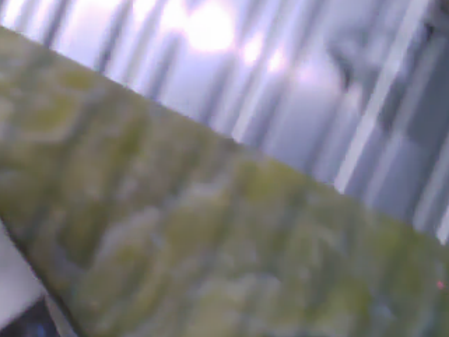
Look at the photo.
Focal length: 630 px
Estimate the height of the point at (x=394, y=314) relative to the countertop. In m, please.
about 0.000 metres

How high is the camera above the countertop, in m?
about 0.431 metres

